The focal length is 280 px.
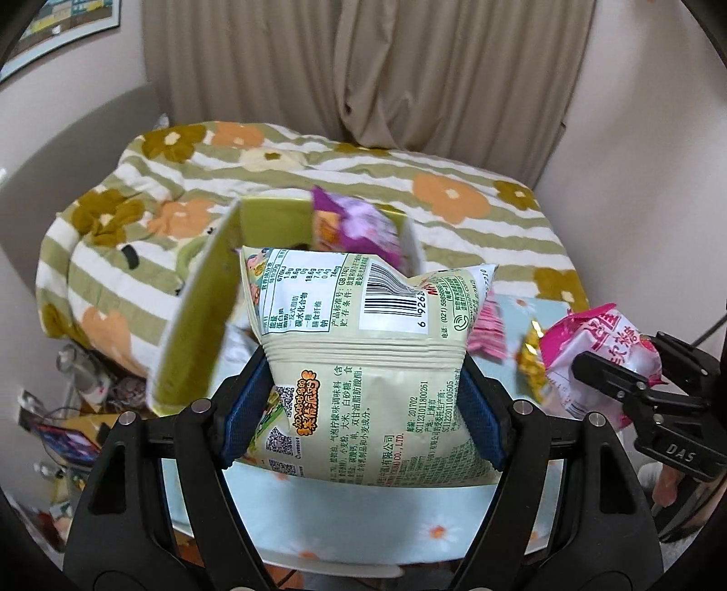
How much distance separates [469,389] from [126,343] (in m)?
0.782

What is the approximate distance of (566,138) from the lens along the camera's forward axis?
0.944 metres

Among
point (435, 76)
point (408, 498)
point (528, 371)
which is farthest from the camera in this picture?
point (435, 76)

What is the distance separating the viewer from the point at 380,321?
87 mm

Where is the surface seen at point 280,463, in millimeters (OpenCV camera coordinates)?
(-29, 65, 80)

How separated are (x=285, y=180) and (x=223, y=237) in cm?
64.0

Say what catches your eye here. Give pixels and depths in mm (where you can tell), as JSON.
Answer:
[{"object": "pale green snack bag", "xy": [363, 346], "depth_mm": 84}, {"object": "green storage box", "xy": [199, 318], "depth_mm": 275}, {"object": "purple snack bag", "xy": [354, 225], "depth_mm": 262}, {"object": "green striped floral quilt", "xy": [454, 191], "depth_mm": 948}, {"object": "light blue daisy tablecloth", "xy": [409, 523]}]

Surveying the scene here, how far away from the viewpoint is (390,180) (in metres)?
0.955

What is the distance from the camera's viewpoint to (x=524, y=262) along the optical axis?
794 mm

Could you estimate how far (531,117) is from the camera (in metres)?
1.021

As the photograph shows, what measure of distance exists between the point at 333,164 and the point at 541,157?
41.30 inches

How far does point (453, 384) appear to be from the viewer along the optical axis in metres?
0.084

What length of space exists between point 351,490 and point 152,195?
1.011 m

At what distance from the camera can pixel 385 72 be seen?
0.934 meters

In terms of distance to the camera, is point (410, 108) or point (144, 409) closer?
point (144, 409)

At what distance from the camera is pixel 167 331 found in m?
0.217

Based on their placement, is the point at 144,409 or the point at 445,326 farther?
the point at 144,409

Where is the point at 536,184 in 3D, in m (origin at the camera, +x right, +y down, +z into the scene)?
(0.939, -0.507, 1.234)
